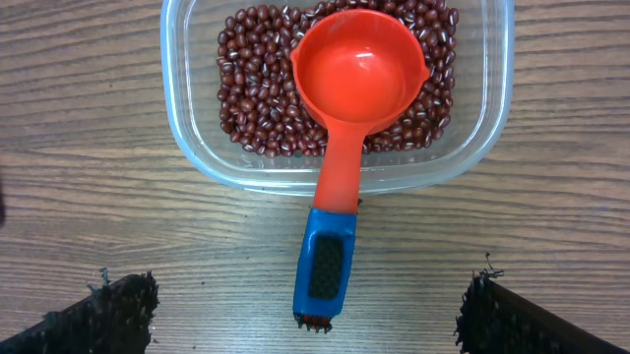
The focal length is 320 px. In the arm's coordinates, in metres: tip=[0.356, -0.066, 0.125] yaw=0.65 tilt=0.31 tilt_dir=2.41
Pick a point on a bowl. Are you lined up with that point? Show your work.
Bowl: pixel (397, 170)
Going straight down, the gripper lands at: (318, 246)
Error right in the image ≈ 0.036 m
Error up in the image ≈ 0.031 m
Image right, in the arm's axes = (cos(yaw), sin(yaw)) = (cos(0.65), sin(0.65)) = (0.796, 0.605)
Image up, in the arm's axes = (-sin(yaw), cos(yaw)) = (-0.605, 0.796)
Move = error right × image right + error up × image up = 0.036 × (0.796, 0.605) + 0.031 × (-0.605, 0.796) = (0.010, 0.046) m
Target = tip + move = (0.356, -0.066) + (0.010, 0.046) = (0.366, -0.020) m
Length of the move = √(0.010² + 0.046²) = 0.047 m
Lined up (within 0.02 m)? 0.047 ≥ 0.02, so no
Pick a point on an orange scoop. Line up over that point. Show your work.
Orange scoop: pixel (359, 69)
Going straight down, the gripper lands at: (318, 246)
Error right in the image ≈ 0.019 m
Error up in the image ≈ 0.082 m
Image right, in the arm's axes = (cos(yaw), sin(yaw)) = (cos(0.65), sin(0.65)) = (0.796, 0.605)
Image up, in the arm's axes = (-sin(yaw), cos(yaw)) = (-0.605, 0.796)
Move = error right × image right + error up × image up = 0.019 × (0.796, 0.605) + 0.082 × (-0.605, 0.796) = (-0.034, 0.077) m
Target = tip + move = (0.356, -0.066) + (-0.034, 0.077) = (0.322, 0.011) m
Length of the move = √((-0.034)² + 0.077²) = 0.084 m
Lined up before moving (within 0.02 m)? 0.084 ≥ 0.02, so no
